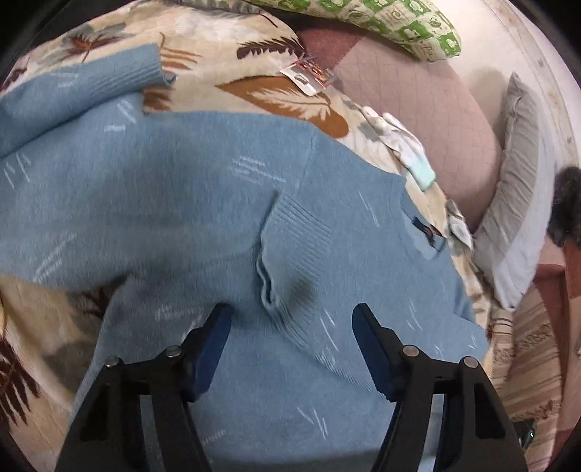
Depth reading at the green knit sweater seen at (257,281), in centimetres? not in the image
If I'm looking through this camera, how far away is the blue sweater seen at (163,203), in centimetres? 10.7
